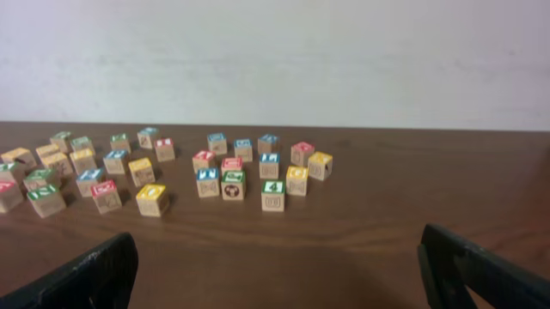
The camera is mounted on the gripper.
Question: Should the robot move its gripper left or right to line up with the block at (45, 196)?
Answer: Left

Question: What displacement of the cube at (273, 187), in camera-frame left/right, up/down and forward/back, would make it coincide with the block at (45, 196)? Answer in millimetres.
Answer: Left: 300 millimetres, down: 11 millimetres and back: 13 millimetres

